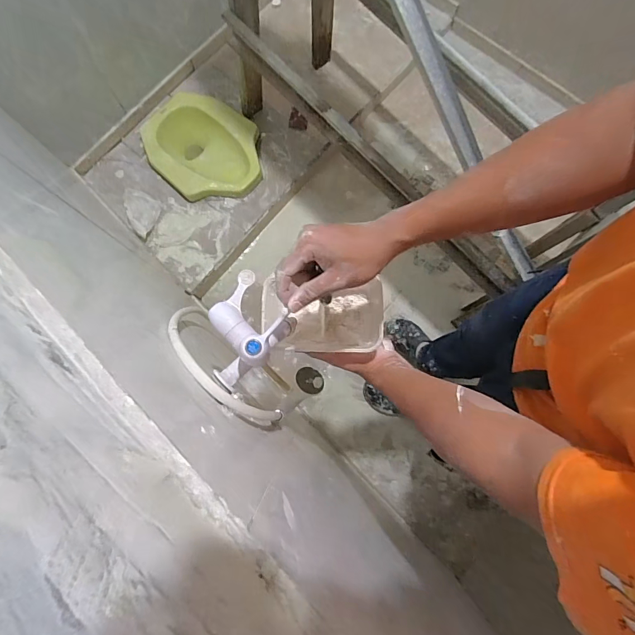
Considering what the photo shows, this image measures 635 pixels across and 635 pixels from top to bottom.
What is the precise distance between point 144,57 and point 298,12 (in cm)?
68.4

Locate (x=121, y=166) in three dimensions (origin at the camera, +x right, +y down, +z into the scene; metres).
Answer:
(-0.707, -0.546, 1.382)

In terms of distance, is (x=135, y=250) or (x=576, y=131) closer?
(x=576, y=131)

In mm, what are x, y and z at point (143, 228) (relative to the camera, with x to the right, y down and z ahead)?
(-600, -306, 1315)

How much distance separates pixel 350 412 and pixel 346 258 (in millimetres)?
1010

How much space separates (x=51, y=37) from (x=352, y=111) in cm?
98.1

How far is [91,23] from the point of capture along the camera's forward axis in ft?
3.631

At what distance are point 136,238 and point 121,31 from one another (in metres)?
0.622

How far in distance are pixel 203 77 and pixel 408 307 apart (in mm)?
1140

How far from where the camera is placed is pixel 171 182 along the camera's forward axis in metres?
1.377

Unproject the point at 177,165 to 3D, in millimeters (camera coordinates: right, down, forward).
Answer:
(-507, -550, 1382)

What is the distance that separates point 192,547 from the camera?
0.213m

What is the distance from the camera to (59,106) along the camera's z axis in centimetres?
119.1

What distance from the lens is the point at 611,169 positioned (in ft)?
1.120

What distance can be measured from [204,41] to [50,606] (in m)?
1.627

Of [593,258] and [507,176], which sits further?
[593,258]

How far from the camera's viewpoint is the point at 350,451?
1.281 meters

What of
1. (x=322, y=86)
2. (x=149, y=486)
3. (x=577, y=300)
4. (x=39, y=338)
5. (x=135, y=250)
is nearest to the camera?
(x=149, y=486)

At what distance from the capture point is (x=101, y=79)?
4.055 feet

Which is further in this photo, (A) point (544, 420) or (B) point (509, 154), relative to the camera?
(A) point (544, 420)

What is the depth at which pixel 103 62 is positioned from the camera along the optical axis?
1.205m

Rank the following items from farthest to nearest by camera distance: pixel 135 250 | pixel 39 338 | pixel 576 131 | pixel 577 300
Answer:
1. pixel 135 250
2. pixel 577 300
3. pixel 576 131
4. pixel 39 338

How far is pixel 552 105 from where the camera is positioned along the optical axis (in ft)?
4.984
